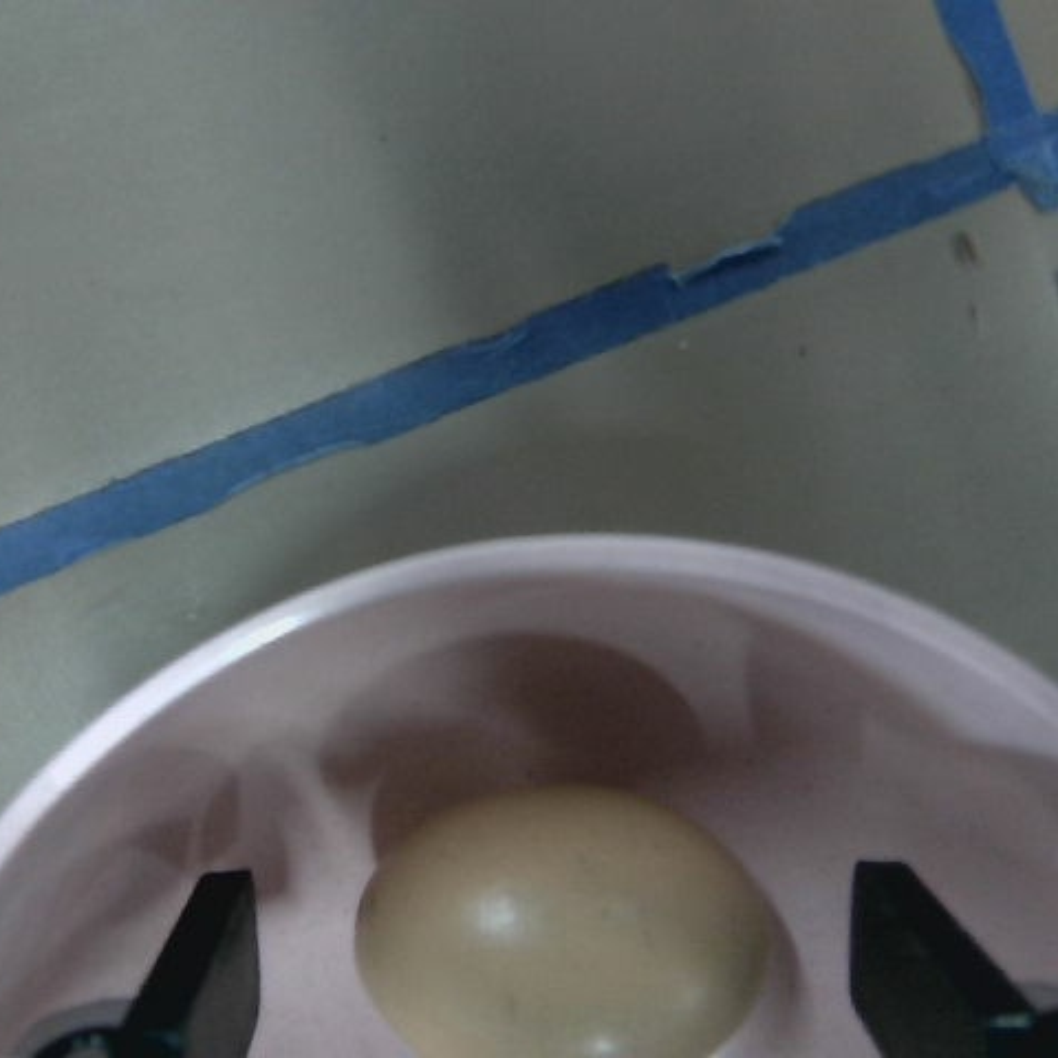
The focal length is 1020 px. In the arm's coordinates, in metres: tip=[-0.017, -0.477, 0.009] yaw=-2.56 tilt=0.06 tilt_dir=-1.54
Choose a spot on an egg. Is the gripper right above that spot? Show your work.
Egg: at (552, 920)
Where the gripper would land: (545, 898)
Offset right in the image ≈ -0.001 m
Offset up in the image ≈ 0.006 m (measured parallel to the ground, though from here the point appears below the landing spot)
Image right, in the arm's axes = (cos(yaw), sin(yaw)) = (cos(-2.56), sin(-2.56)) = (-0.836, -0.549)
Image up, in the arm's axes = (-sin(yaw), cos(yaw)) = (0.549, -0.836)
Move = offset right * image right + offset up * image up = -0.001 * (-0.836, -0.549) + 0.006 * (0.549, -0.836) = (0.004, -0.004) m
Target = tip + move = (-0.017, -0.477) + (0.004, -0.004) = (-0.013, -0.481) m
Length of the move = sqrt(0.004^2 + (-0.004)^2) = 0.006 m
Lined up (within 0.02 m)? 0.006 < 0.02, so yes
